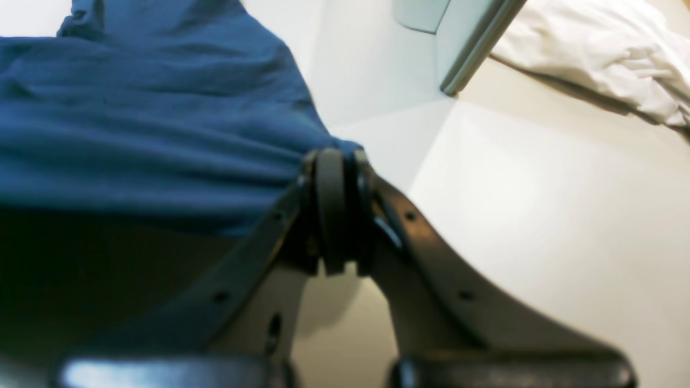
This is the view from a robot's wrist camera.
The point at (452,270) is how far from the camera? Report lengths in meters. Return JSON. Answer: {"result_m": 0.062}
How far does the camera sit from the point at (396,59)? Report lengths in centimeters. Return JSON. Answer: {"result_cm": 35.9}
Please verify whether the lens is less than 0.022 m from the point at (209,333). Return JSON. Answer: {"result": false}
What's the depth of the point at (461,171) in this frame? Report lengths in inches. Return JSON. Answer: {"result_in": 12.1}
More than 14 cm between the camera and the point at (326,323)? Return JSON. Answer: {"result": true}
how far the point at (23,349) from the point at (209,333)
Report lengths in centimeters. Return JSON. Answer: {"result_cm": 21.6}
